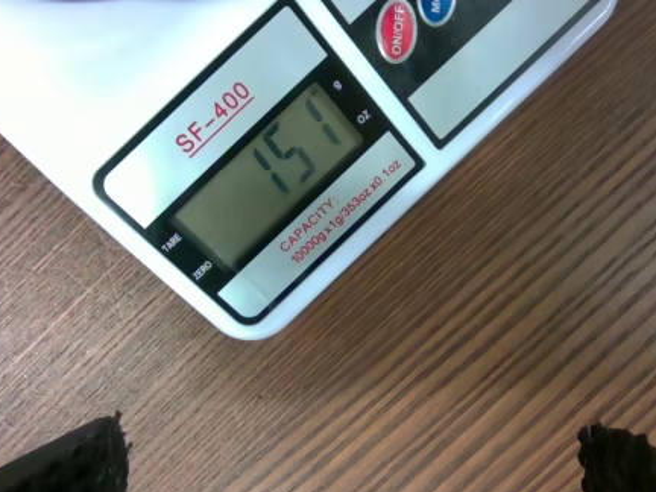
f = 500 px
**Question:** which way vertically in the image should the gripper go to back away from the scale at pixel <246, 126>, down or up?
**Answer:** Down.

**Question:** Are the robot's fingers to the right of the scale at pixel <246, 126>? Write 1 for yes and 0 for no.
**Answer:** 1

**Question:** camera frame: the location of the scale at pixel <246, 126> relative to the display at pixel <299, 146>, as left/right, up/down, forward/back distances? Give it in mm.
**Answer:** Left 13 millimeters / up 4 millimeters / back 4 millimeters.

